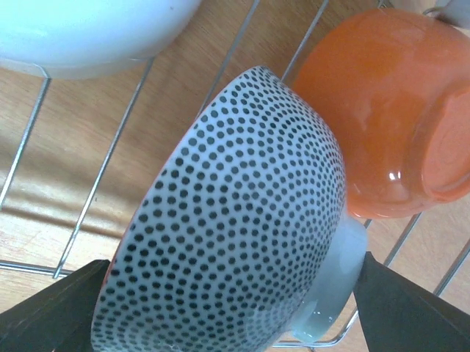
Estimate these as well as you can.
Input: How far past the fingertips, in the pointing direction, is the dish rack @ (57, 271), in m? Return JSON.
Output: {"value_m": 0.045}
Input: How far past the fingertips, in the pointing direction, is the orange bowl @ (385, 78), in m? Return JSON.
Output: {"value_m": 0.050}
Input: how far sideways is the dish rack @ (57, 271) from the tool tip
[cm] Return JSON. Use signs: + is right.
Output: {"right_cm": -9.7}
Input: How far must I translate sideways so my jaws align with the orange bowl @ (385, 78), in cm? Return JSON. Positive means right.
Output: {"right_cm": 6.1}
